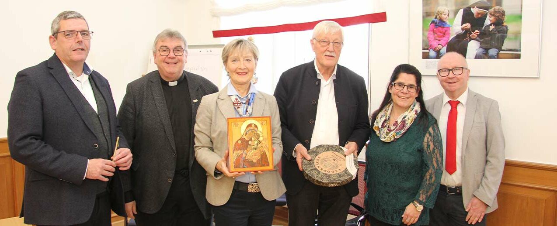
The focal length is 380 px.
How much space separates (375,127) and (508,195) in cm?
123

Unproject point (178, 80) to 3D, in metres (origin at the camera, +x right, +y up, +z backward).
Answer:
(-0.62, 0.21, -2.34)

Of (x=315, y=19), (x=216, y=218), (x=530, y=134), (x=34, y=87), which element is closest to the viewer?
(x=34, y=87)

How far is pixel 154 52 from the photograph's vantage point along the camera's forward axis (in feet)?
7.48

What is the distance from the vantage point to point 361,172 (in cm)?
341

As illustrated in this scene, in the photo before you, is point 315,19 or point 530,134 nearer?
point 530,134

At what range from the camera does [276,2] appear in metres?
4.09

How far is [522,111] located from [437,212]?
102 cm

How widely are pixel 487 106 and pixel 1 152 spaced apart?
4.01 m

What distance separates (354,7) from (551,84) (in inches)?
67.6

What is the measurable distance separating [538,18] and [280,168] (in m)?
2.46

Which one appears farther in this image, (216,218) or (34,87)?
(216,218)

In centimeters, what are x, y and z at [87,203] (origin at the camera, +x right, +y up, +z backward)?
(-97, -46, -190)

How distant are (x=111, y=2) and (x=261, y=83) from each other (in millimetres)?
1882

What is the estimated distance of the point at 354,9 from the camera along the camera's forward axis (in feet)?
11.7

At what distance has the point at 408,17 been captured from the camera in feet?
10.2

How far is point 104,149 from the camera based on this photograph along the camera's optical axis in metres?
1.99

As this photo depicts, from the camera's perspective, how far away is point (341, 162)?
2154 millimetres

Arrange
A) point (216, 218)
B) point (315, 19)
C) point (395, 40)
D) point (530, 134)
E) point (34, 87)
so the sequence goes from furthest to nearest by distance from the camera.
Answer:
point (315, 19) → point (395, 40) → point (530, 134) → point (216, 218) → point (34, 87)

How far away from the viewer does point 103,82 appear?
2.17 m

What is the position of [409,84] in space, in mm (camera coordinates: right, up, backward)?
(769, 166, -2221)

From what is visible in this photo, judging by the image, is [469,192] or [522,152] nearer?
[469,192]

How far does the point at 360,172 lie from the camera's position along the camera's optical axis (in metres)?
3.41
